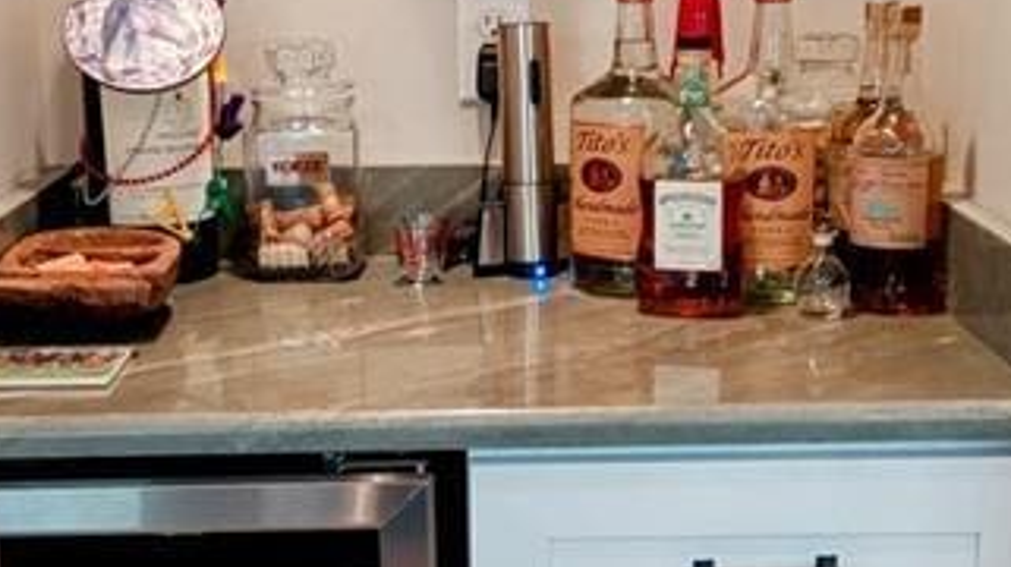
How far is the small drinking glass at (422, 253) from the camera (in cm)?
169.0
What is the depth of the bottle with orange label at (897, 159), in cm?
152.4
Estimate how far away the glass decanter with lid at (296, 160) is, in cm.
173.0
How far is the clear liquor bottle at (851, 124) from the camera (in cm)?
160.3
